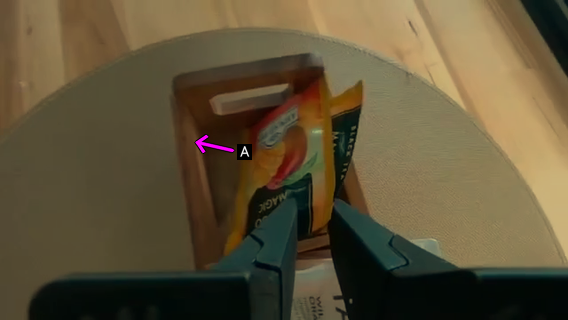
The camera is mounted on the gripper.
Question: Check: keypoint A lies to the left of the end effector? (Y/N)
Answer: Y

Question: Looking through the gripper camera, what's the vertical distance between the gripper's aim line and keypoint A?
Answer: Move 0.6 in up.

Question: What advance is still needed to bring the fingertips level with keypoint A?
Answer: Something like 1.4 in.

